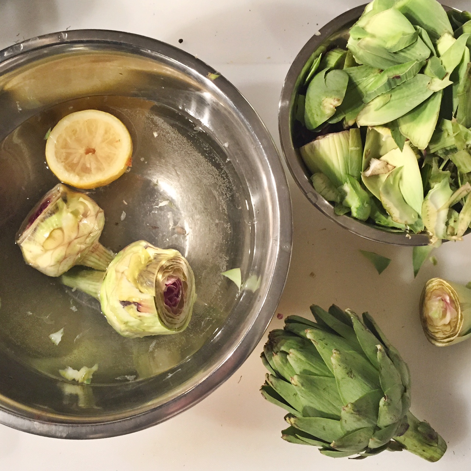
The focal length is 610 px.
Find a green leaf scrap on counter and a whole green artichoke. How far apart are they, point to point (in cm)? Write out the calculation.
Green leaf scrap on counter: pixel (420, 257), depth: about 44.2 cm
Whole green artichoke: pixel (343, 387), depth: about 38.2 cm
Offset in the image plane: about 10.4 cm
Depth offset = 44.2 - 38.2 = 6.0 cm
Total distance = sqrt(offset in the image plane^2 + depth offset^2) = sqrt(10.4^2 + 6.0^2) = 12.0 cm
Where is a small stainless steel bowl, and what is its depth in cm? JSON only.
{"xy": [293, 153], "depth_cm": 39.7}
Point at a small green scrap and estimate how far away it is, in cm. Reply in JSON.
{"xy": [79, 374], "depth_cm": 43.6}
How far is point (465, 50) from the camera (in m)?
0.36
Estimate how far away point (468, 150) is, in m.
0.37
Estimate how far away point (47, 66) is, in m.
0.41
